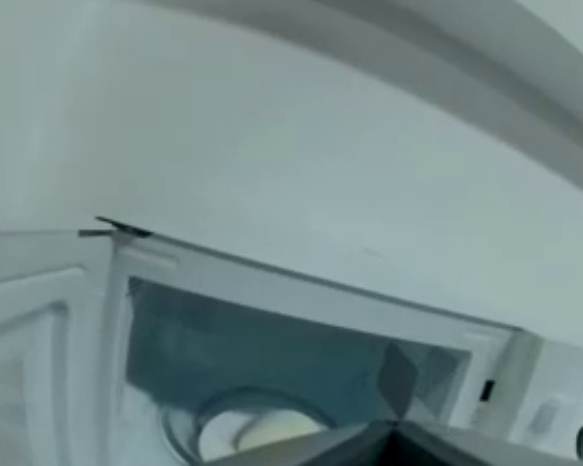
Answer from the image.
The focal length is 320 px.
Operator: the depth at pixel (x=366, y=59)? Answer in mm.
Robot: Maybe 510 millimetres.
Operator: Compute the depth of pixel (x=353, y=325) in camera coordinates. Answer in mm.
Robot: Estimated at 233 millimetres.
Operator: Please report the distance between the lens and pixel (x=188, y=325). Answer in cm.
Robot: The depth is 46.7 centimetres.
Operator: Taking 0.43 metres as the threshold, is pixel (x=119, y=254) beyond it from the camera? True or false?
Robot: False.
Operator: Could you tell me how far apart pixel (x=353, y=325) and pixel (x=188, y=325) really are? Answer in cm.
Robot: Looks like 31.0 centimetres.
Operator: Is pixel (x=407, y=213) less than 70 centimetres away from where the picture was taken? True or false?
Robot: True.
